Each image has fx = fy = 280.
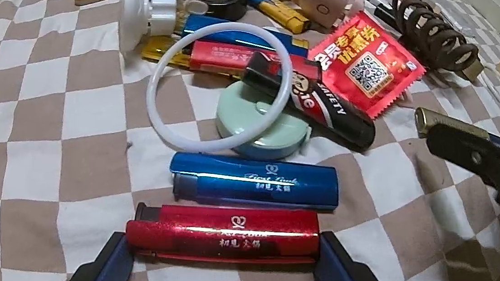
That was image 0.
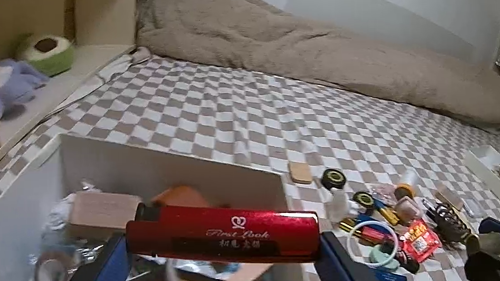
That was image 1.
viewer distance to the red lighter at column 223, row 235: 0.11 m
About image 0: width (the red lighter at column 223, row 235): 0.02 m
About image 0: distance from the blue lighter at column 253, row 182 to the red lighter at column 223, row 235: 0.03 m
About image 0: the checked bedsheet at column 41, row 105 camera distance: 0.15 m
